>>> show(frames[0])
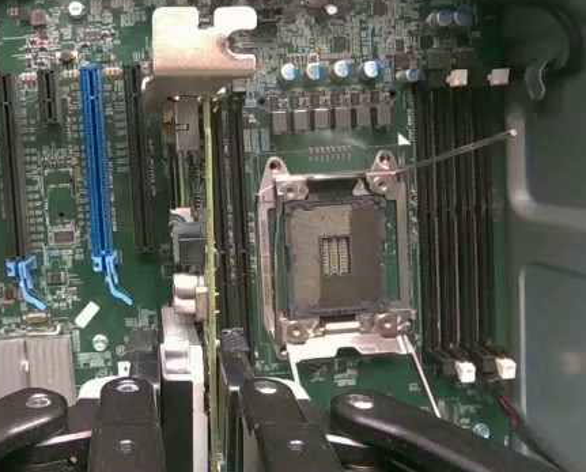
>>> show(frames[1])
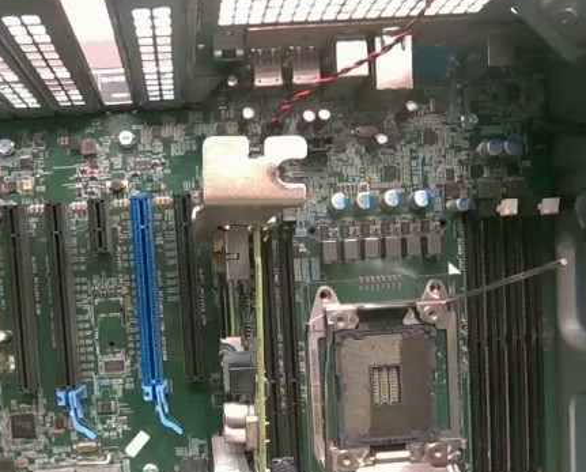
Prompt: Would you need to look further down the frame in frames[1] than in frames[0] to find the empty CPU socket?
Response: yes

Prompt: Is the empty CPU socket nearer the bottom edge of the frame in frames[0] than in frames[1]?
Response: no

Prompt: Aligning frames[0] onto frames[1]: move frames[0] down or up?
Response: down

